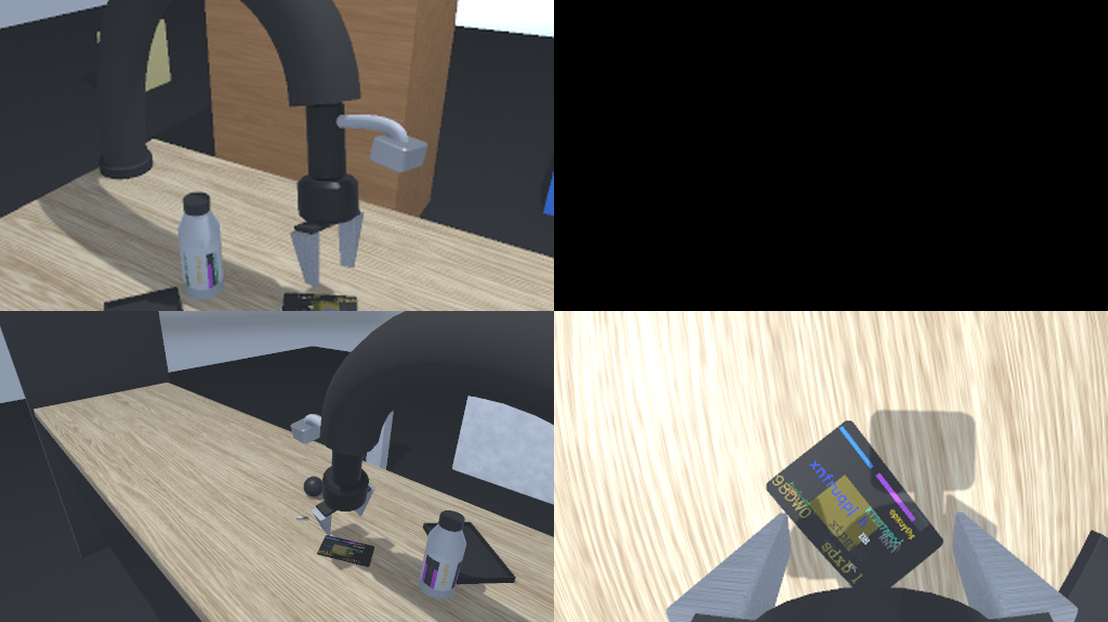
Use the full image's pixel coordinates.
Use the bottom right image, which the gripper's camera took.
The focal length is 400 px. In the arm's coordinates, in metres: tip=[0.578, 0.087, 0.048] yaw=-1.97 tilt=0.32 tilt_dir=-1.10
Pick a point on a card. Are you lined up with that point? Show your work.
Card: pixel (855, 509)
Going straight down, the gripper lands at: (849, 500)
Gap right in the image ~ 0.002 m
Gap up in the image ~ -0.006 m
Image right, in the arm's axes = (cos(yaw), sin(yaw)) = (cos(-1.97), sin(-1.97)) = (-0.389, -0.921)
Image up, in the arm's axes = (-sin(yaw), cos(yaw)) = (0.921, -0.389)
Move = gap right * image right + gap up * image up = 0.002 * (-0.389, -0.921) + (-0.006) * (0.921, -0.389) = (-0.006, 0.000) m
Goal = tip + move = (0.578, 0.087) + (-0.006, 0.000) = (0.572, 0.087) m
Length of the move = sqrt((-0.006)**2 + 0.000**2) = 0.006 m
Lined up (within 0.02 m)? 0.006 < 0.02, so yes
